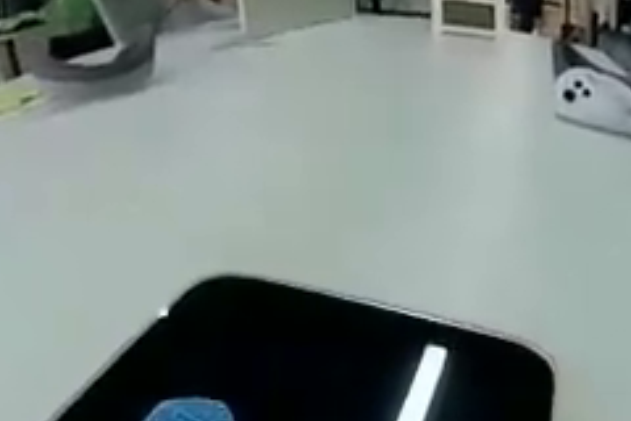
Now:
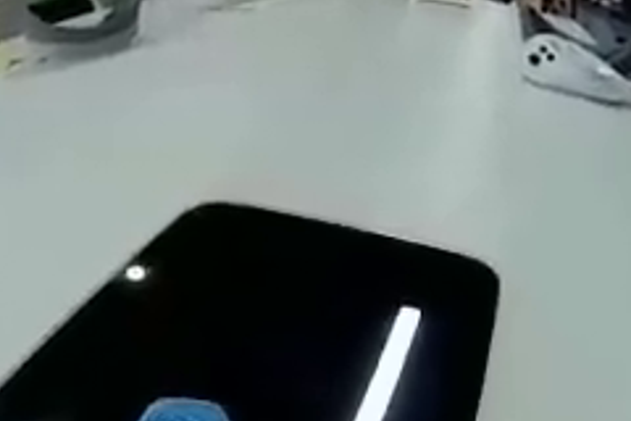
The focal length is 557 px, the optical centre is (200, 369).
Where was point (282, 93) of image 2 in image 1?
[304, 136]
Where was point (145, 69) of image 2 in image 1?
[161, 110]
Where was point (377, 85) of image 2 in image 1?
[404, 126]
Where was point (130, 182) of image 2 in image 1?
[136, 241]
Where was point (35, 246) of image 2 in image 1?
[28, 314]
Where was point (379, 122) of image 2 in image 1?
[408, 168]
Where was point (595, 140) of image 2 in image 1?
out of view
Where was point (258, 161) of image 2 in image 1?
[277, 216]
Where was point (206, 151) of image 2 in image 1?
[220, 204]
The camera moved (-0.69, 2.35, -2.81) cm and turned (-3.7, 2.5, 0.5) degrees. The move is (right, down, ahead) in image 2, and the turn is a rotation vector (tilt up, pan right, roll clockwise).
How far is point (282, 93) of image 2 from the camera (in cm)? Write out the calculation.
In image 1: (304, 136)
Lens distortion: too large to triangulate
Depth ≈ 44.1 cm
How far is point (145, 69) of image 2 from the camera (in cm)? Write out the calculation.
In image 1: (161, 110)
Lens distortion: too large to triangulate
Depth ≈ 55.6 cm
